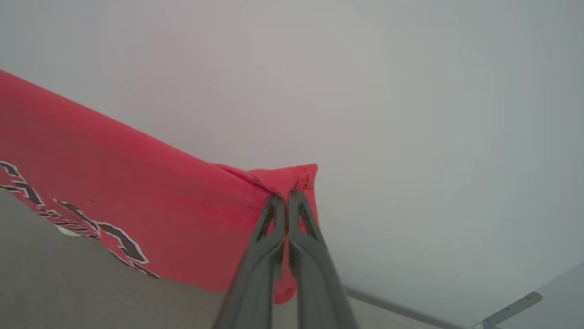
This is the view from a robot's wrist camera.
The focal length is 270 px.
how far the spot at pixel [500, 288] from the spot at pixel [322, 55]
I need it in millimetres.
445 mm
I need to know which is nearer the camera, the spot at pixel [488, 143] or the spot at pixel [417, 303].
the spot at pixel [488, 143]
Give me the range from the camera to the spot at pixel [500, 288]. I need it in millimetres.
421 mm
